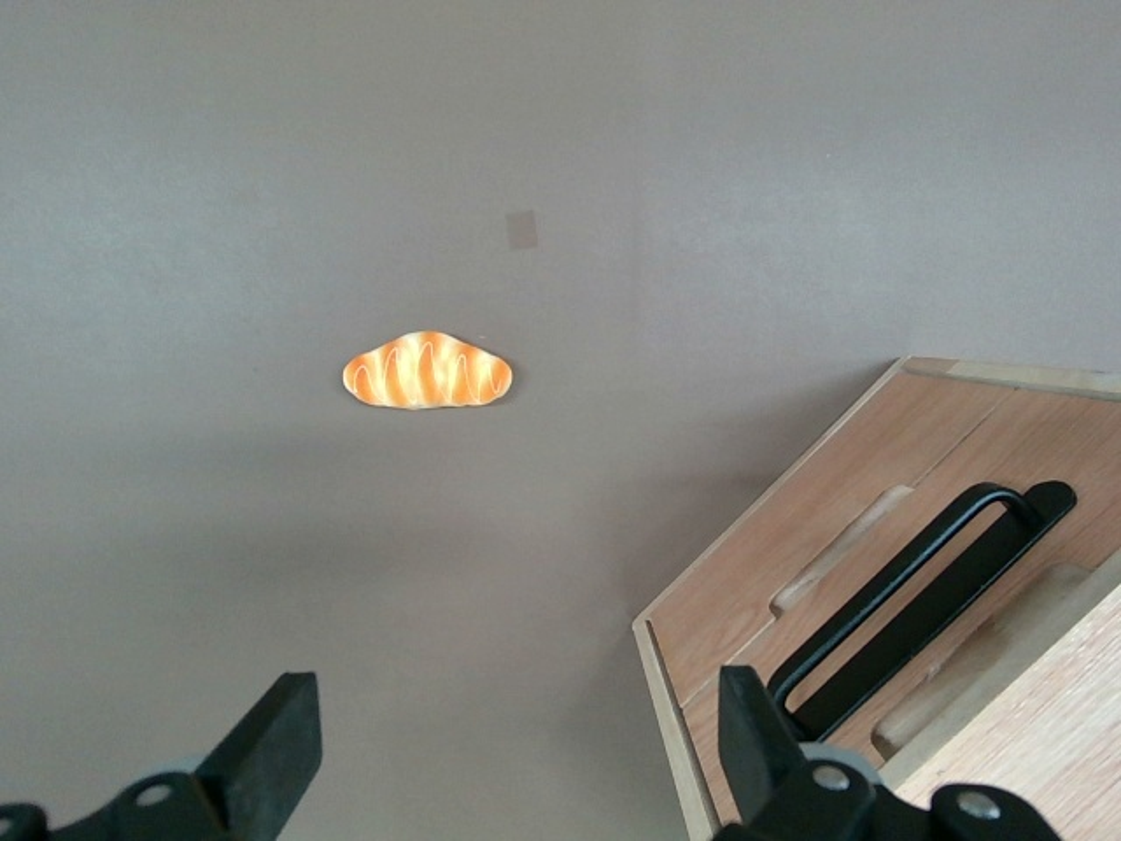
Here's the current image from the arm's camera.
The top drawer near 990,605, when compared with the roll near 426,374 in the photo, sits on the right.
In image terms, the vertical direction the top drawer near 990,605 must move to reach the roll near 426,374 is up.
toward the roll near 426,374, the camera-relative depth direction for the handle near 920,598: farther
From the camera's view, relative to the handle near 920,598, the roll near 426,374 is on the left.
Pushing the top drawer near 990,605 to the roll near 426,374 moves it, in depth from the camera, farther
